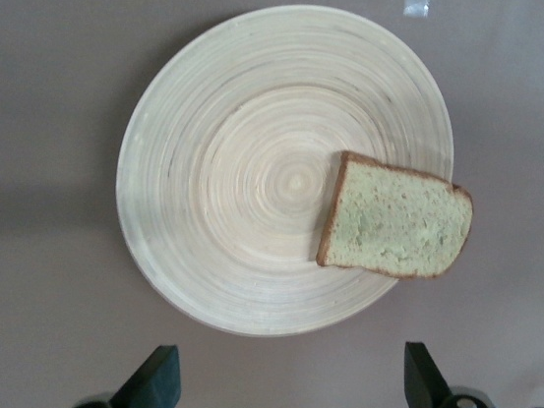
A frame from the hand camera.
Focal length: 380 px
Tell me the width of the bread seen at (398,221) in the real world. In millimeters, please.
Best guess: 143 mm.
